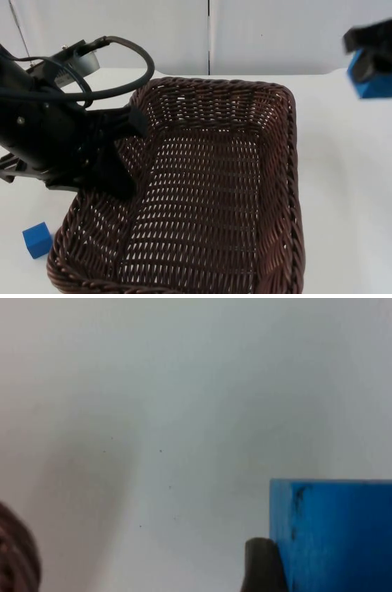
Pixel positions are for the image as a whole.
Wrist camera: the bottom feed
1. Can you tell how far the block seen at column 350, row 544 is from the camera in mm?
81
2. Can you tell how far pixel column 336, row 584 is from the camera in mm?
81
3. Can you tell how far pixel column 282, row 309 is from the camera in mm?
333
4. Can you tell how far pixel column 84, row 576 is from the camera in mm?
301
